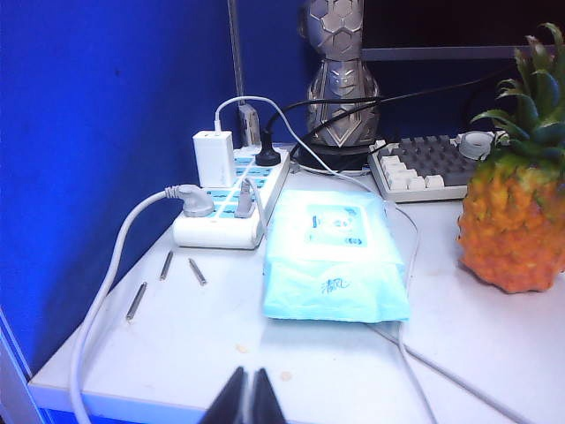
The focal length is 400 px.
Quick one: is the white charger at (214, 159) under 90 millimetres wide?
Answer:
yes
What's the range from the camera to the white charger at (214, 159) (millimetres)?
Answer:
Close to 516 millimetres.
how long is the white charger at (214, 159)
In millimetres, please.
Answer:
I make the white charger at (214, 159) about 75 millimetres.
